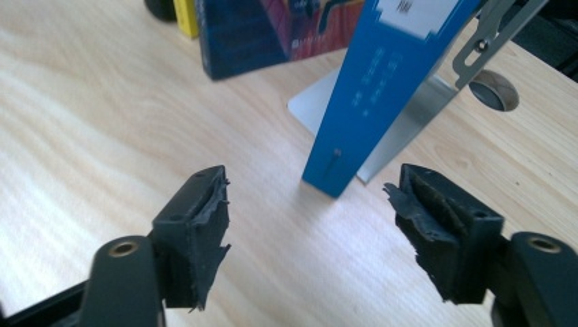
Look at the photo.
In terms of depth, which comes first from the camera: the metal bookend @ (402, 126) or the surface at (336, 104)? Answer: the surface at (336, 104)
